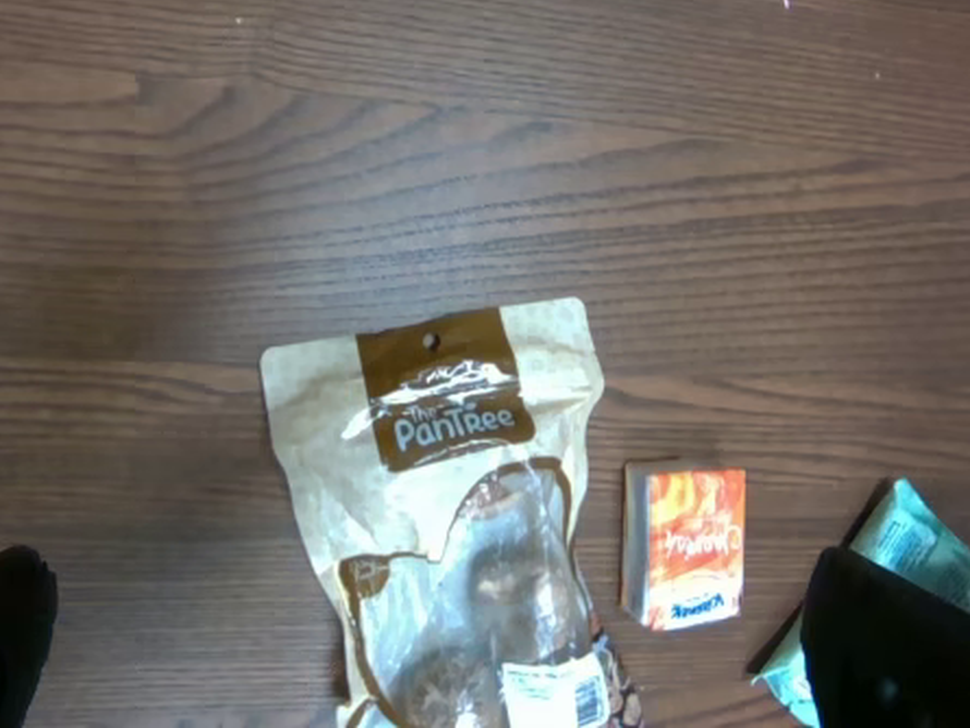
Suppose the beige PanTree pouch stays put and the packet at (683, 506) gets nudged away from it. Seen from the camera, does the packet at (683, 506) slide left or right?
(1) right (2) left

1

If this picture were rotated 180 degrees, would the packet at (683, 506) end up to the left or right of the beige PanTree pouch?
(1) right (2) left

2

